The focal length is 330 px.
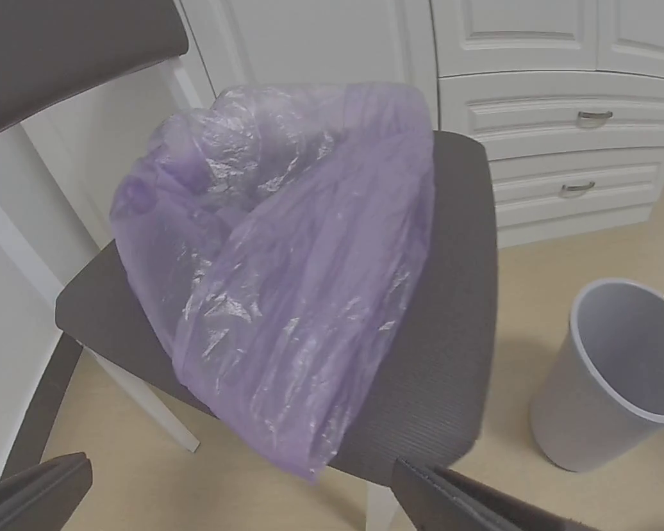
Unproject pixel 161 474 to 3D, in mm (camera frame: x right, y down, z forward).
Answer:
(-306, 402, 497)

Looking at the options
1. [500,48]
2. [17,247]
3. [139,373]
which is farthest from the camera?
[500,48]

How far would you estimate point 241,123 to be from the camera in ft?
1.04

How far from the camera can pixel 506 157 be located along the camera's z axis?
2.315 feet

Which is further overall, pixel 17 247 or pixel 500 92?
pixel 500 92

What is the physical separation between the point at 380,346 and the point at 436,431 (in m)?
0.05

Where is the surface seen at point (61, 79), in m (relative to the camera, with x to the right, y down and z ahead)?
(-0.262, -0.206, 0.245)

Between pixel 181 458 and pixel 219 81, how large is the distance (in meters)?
0.71

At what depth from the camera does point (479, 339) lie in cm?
17.8

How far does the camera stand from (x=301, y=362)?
4.50 inches

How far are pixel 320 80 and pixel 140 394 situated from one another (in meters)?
0.60

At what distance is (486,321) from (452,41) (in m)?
0.57

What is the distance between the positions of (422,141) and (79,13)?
38.0 cm

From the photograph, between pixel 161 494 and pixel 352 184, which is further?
pixel 161 494

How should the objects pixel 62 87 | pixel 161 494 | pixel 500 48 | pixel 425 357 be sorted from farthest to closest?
pixel 500 48 > pixel 161 494 > pixel 62 87 > pixel 425 357

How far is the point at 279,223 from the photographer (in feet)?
0.57

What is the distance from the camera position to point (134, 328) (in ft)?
0.68

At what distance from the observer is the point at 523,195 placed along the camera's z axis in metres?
0.78

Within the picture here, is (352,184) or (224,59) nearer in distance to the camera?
(352,184)

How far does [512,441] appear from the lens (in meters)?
0.52

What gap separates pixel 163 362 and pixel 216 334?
9.2 cm

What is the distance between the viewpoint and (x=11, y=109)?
0.20 m

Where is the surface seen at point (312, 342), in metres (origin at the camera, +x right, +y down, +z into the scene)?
(-0.007, 0.028, 0.121)
